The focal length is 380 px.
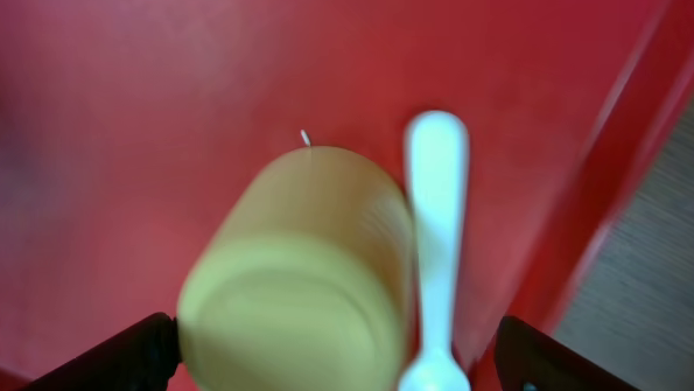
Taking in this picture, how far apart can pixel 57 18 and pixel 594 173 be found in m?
0.228

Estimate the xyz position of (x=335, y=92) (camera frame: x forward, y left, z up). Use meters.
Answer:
(0.154, 0.005, 0.042)

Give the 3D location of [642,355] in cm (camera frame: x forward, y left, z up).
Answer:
(17.8, -13.6, -7.4)

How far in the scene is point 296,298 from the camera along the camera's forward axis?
0.088 m

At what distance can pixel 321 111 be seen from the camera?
0.156 meters

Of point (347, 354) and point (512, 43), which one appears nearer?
point (347, 354)

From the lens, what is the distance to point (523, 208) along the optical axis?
161 mm

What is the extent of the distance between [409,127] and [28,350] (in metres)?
0.232

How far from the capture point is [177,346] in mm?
93

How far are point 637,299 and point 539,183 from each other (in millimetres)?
72

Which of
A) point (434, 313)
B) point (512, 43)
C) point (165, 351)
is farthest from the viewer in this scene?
point (434, 313)

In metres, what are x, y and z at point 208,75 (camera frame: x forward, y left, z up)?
(0.155, 0.058, 0.050)

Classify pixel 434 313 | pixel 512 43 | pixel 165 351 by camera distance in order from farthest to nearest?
pixel 434 313 → pixel 512 43 → pixel 165 351

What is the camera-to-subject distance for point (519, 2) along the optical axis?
5.57 inches

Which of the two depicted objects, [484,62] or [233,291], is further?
[484,62]

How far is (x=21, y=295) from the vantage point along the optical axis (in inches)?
7.44

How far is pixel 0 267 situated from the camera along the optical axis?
18.6cm

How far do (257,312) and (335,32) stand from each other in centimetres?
11.0

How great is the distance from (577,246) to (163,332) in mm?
151

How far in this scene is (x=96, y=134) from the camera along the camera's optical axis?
0.164 meters

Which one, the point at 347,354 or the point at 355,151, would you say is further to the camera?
the point at 355,151

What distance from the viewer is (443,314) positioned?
0.572 feet

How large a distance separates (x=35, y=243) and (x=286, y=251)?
0.552ft
